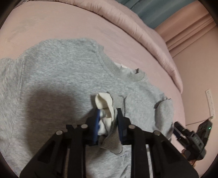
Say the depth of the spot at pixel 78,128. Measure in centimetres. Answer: 7 centimetres
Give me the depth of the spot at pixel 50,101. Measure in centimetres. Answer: 9 centimetres
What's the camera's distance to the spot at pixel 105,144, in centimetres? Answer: 10 centimetres
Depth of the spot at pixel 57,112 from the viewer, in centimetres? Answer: 9 centimetres
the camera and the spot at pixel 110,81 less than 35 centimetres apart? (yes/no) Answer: Yes
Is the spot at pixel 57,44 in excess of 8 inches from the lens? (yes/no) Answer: No
